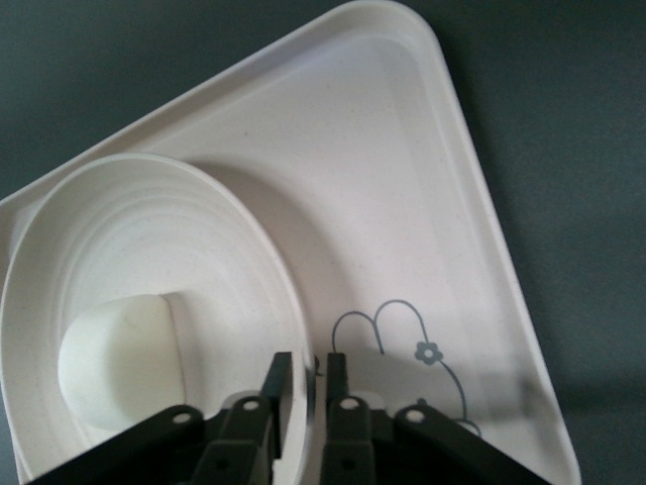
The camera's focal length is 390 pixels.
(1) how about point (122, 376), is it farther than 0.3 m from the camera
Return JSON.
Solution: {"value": false}
